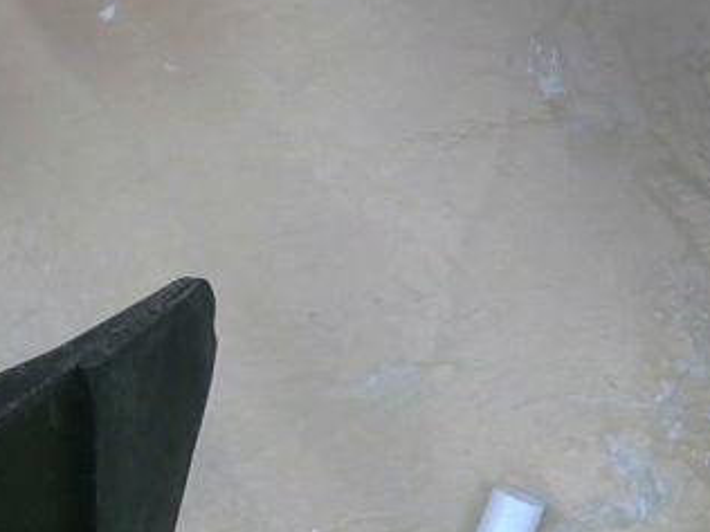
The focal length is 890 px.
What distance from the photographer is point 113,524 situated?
0.386 ft

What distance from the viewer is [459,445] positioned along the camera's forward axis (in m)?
0.34

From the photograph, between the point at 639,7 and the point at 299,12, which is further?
the point at 299,12

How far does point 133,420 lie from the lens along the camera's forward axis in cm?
12.4

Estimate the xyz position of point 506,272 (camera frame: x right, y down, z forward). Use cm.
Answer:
(5.8, 0.3, 33.7)

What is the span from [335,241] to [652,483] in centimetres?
15.1

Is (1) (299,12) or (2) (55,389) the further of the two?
(1) (299,12)

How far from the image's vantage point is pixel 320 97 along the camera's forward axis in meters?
0.35

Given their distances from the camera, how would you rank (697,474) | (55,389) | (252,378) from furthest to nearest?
(252,378)
(697,474)
(55,389)

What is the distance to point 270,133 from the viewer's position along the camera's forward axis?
0.36 metres

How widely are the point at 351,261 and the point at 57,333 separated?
120 millimetres

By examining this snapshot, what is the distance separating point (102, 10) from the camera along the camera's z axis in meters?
0.37

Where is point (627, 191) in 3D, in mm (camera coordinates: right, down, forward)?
(105, -28, 330)

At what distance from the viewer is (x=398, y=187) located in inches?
13.65

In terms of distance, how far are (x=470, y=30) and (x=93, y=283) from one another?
0.18 m

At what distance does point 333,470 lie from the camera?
1.129ft

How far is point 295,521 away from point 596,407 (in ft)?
0.40

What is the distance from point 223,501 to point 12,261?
5.05 inches

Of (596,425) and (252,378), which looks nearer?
(596,425)

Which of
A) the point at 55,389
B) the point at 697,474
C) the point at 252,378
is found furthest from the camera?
the point at 252,378

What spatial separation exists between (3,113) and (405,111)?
0.547 ft

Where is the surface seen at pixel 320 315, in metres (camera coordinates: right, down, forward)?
(-0.013, 0.019, 0.349)

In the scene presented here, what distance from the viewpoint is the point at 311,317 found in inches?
13.77
